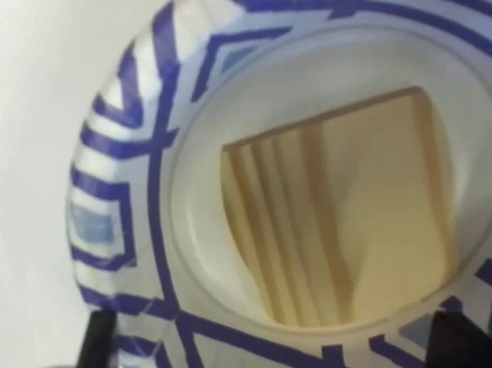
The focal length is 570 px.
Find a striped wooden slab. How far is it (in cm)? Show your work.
Pixel: (337, 180)
Opposite edges: (239, 250), (451, 185)
Size in the image = sqrt((451 - 239)**2 + (250 - 185)**2) = 222 px
True size ~ 6.3 cm
Depth = focal length * true size / size in the image = 570 * 6.3 / 222 = 16.2 cm
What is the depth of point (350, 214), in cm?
16.8
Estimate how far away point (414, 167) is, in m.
0.16
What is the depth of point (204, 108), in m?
0.16
